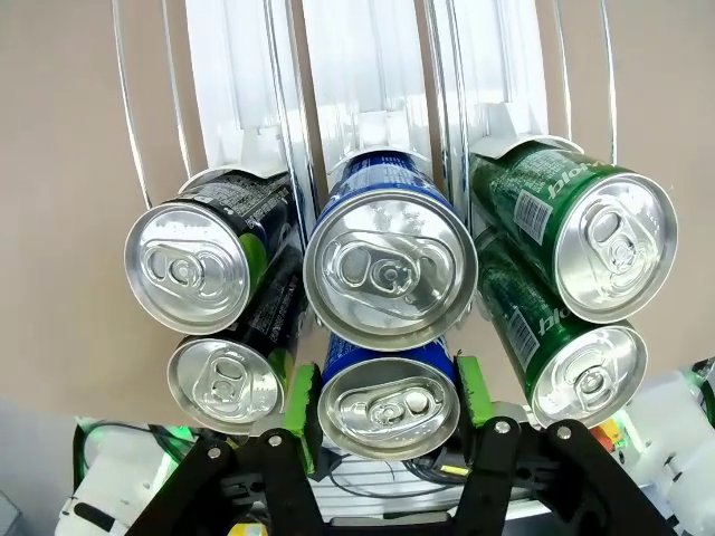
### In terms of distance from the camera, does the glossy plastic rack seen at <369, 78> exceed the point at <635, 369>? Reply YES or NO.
YES

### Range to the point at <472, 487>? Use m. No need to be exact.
0.08 metres

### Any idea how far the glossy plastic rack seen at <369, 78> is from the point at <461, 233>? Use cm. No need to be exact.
15 centimetres

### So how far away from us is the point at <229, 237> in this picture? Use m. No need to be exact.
0.13 metres

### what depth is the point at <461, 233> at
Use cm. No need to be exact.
11 centimetres

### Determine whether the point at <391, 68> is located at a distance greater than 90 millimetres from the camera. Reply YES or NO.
YES

